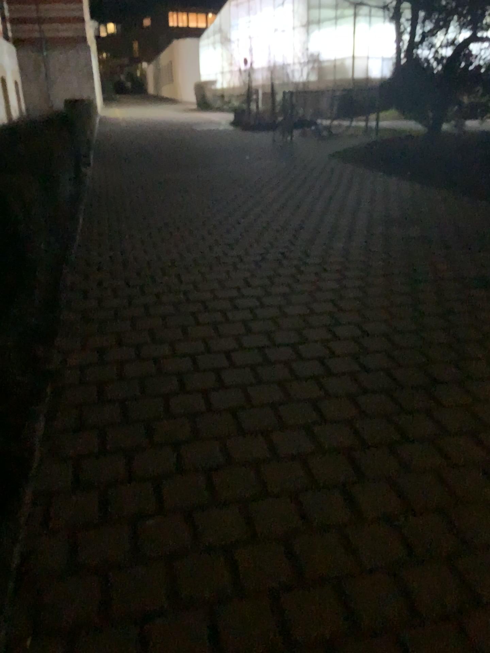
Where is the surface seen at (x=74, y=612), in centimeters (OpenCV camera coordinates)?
(-50, 86, 160)

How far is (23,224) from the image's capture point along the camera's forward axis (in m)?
3.33

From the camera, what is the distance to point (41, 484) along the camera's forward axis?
2.10m

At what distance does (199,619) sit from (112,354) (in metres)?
1.76

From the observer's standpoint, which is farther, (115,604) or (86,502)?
(86,502)

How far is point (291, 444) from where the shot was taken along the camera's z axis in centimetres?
236

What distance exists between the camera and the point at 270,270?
4.46 m

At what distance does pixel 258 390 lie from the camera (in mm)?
2760

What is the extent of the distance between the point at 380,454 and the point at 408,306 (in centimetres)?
170

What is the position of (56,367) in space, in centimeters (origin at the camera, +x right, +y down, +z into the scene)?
(-100, 26, 293)

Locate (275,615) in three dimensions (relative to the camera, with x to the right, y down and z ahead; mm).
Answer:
(93, 864, 1601)

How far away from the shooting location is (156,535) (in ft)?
6.13

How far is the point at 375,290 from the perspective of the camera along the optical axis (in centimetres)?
403

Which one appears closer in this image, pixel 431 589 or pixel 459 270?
pixel 431 589

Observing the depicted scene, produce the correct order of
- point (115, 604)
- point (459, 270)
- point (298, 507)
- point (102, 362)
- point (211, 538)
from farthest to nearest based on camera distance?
1. point (459, 270)
2. point (102, 362)
3. point (298, 507)
4. point (211, 538)
5. point (115, 604)

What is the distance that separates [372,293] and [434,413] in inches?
60.7

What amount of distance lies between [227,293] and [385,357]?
135 cm

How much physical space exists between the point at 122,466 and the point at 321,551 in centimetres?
86

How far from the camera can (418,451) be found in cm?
232

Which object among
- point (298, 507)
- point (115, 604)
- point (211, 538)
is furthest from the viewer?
point (298, 507)

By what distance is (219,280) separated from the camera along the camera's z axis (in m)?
4.24

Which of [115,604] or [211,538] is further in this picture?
[211,538]

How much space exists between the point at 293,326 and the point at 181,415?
118 centimetres
